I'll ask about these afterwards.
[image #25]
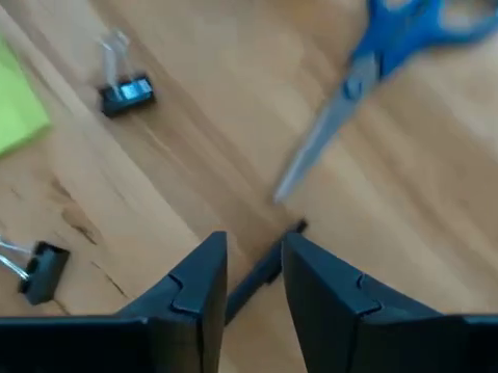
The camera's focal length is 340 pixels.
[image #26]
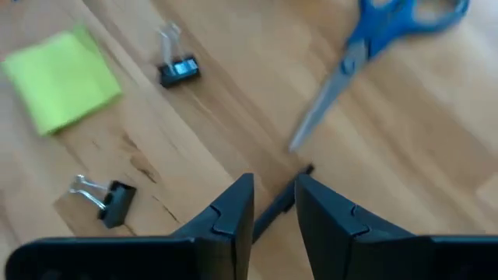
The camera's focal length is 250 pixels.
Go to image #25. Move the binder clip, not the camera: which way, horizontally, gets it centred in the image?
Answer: right
